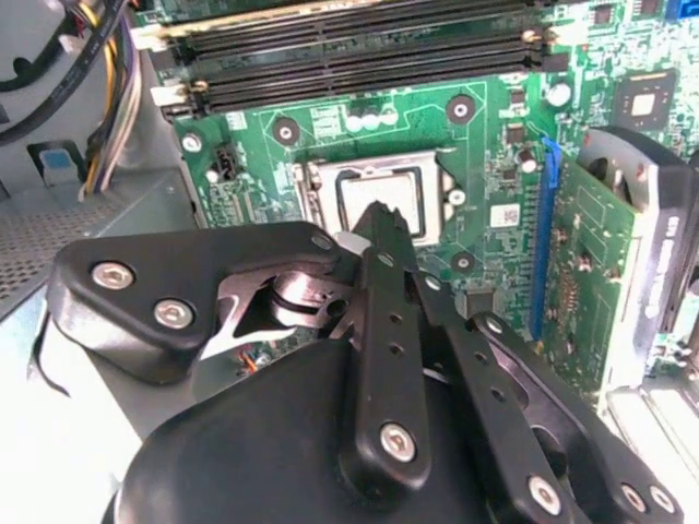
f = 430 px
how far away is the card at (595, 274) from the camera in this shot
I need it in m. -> About 0.153 m from the camera.
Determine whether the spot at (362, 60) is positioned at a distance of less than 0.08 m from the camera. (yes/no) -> no
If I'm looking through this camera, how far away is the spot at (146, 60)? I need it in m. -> 0.185 m from the camera.
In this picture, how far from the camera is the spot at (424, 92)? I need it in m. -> I'd say 0.178 m.
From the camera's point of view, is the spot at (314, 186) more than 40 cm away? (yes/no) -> no
